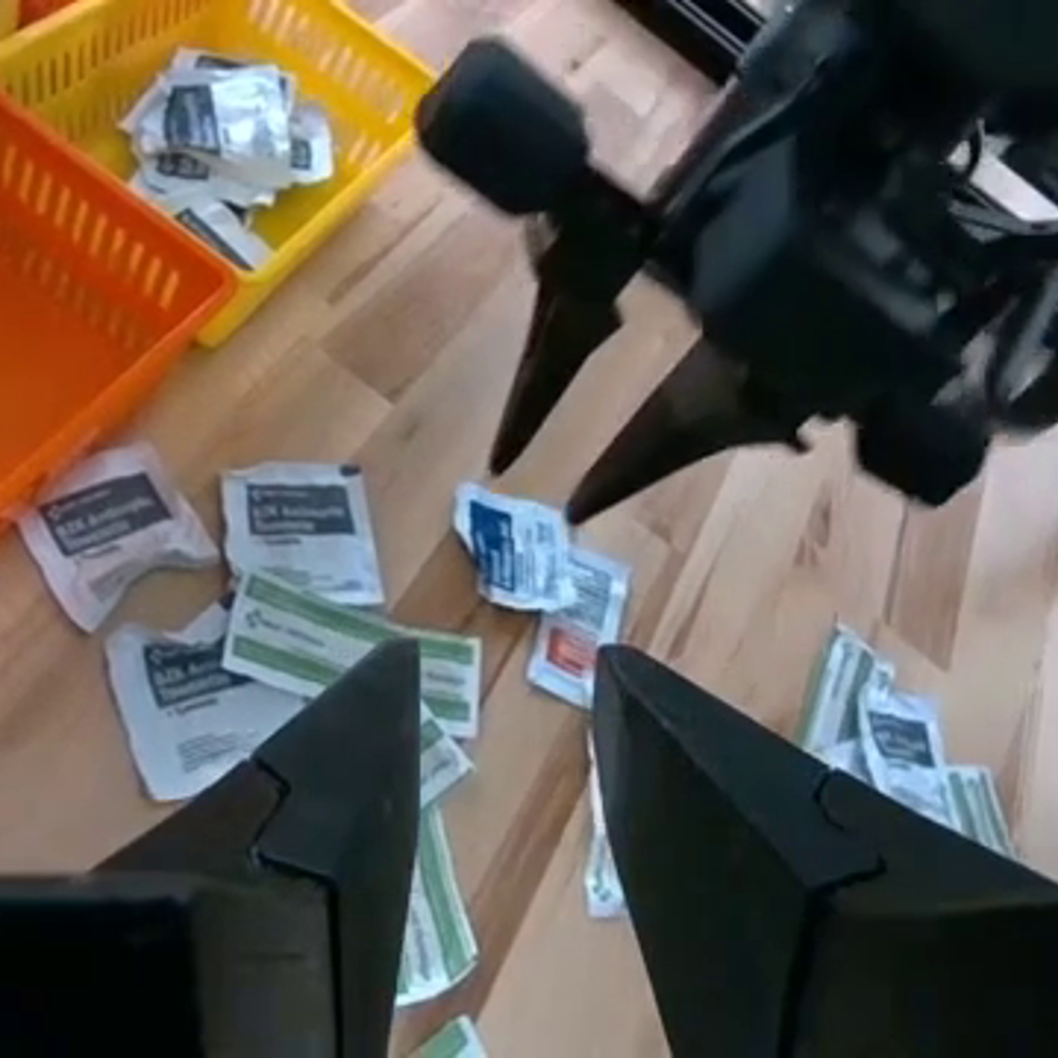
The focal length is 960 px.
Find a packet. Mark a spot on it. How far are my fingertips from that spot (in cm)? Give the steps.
Where the fingertips would meet: at (514, 703), depth ≈ 11.0 cm
Packet: at (110, 527), depth ≈ 29.7 cm
Ahead = object depth - fingertip depth = 29.7 - 11.0 = 18.7 cm
Right of the fingertips ≈ -10.9 cm
Down from the fingertips ≈ -2.2 cm
Distance = sqrt(ahead^2 + right^2 + down^2) = sqrt(18.7^2 + (-10.9)^2 + (-2.2)^2) = 21.8 cm
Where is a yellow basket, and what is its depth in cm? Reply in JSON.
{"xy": [83, 60], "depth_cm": 33.4}
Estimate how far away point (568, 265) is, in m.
0.262
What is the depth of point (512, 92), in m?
0.238
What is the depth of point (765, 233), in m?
0.211
